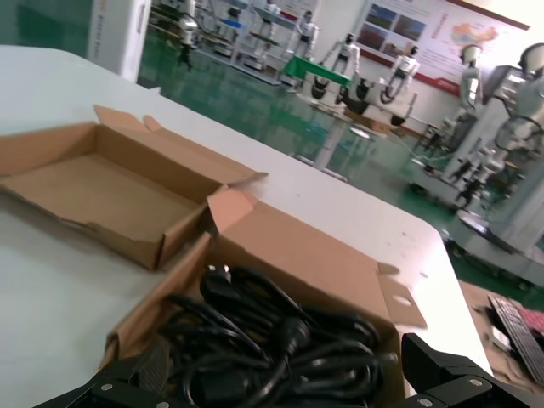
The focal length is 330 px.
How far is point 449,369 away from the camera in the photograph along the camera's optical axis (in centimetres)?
11.0

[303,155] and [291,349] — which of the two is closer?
[291,349]

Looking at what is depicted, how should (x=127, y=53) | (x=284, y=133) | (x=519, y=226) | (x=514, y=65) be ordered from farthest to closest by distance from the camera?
(x=514, y=65) → (x=284, y=133) → (x=127, y=53) → (x=519, y=226)

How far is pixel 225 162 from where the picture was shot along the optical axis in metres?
0.681

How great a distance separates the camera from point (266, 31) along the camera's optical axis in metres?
4.615

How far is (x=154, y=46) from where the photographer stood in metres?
4.472

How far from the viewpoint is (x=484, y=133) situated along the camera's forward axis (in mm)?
2473

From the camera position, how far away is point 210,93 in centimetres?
385.3

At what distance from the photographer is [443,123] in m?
2.693

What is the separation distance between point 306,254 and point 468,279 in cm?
180.2

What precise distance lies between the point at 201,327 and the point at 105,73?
0.887 metres

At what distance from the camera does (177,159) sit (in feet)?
1.733

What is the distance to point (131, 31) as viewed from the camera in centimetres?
195.6

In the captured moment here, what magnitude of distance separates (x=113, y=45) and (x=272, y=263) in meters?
2.128

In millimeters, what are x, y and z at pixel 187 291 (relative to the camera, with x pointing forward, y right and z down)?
(360, -93, 92)

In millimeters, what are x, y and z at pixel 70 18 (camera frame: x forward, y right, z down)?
(3682, -2275, -2100)

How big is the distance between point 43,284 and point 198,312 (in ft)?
0.499

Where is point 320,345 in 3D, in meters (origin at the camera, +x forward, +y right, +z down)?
(0.319, 0.045, 0.134)

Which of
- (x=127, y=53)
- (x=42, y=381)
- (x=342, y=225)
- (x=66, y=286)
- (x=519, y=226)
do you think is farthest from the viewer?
(x=127, y=53)

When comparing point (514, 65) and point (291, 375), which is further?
point (514, 65)

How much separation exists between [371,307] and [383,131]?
1436 millimetres

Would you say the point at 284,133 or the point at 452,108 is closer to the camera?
the point at 284,133

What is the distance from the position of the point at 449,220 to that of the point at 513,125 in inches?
41.82
